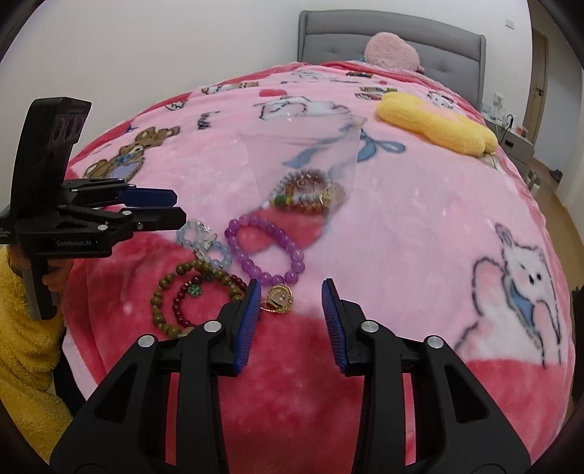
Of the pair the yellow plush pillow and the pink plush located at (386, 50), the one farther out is the pink plush.
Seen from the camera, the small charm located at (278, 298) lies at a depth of 142 millimetres.
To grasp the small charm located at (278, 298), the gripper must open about 18 millimetres.
